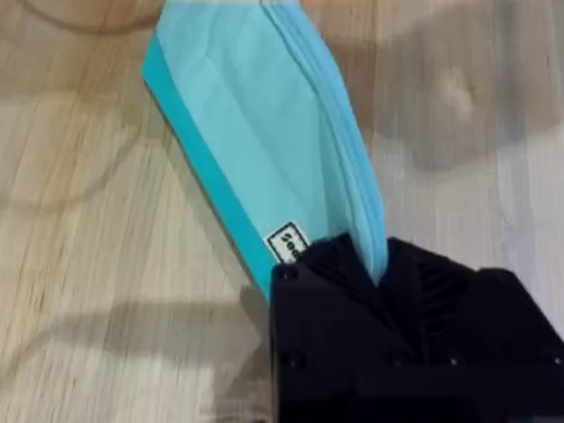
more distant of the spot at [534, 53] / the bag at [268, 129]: The spot at [534, 53].
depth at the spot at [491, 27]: 349 millimeters.
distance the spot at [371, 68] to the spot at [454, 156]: 88 millimeters.
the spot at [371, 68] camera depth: 323 millimeters.
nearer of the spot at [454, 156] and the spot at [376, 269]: The spot at [376, 269].
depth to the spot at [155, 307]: 251 millimeters.
